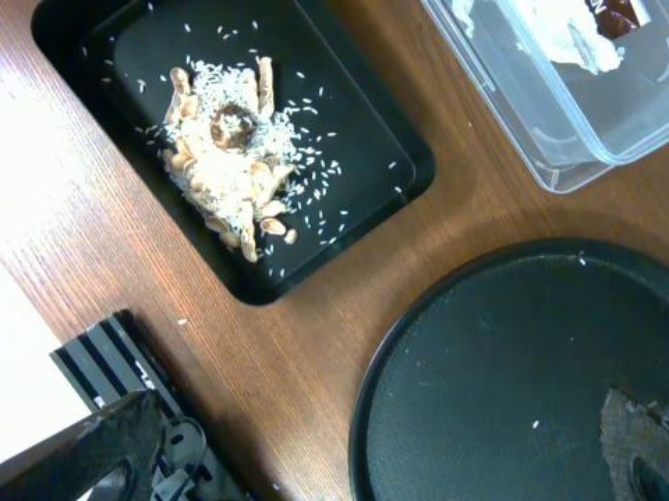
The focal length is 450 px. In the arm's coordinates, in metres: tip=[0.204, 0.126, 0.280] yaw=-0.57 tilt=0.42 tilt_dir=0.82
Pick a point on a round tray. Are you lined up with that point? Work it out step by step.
Round tray: at (562, 319)
Spot straight below the gripper: (356, 277)
Error right in the image ~ 0.184 m
Error up in the image ~ -0.037 m
Image right, in the arm's axes = (cos(yaw), sin(yaw)) = (cos(-0.57), sin(-0.57)) = (0.842, -0.540)
Image up, in the arm's axes = (-sin(yaw), cos(yaw)) = (0.540, 0.842)
Move = error right * image right + error up * image up = 0.184 * (0.842, -0.540) + (-0.037) * (0.540, 0.842) = (0.135, -0.131) m
Target = tip + move = (0.204, 0.126) + (0.135, -0.131) = (0.339, -0.005) m
Distance to move = sqrt(0.135**2 + (-0.131)**2) = 0.188 m
Lined up (within 0.02 m)? 0.188 >= 0.02, so no
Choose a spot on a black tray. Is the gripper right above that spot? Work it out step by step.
Black tray: at (126, 34)
Spot straight below the gripper: (356, 277)
Error right in the image ~ -0.188 m
Error up in the image ~ 0.195 m
Image right, in the arm's axes = (cos(yaw), sin(yaw)) = (cos(-0.57), sin(-0.57)) = (0.842, -0.540)
Image up, in the arm's axes = (-sin(yaw), cos(yaw)) = (0.540, 0.842)
Move = error right * image right + error up * image up = -0.188 * (0.842, -0.540) + 0.195 * (0.540, 0.842) = (-0.053, 0.266) m
Target = tip + move = (0.204, 0.126) + (-0.053, 0.266) = (0.151, 0.392) m
Distance to move = sqrt((-0.053)**2 + 0.266**2) = 0.271 m
Lined up (within 0.02 m)? 0.271 >= 0.02, so no
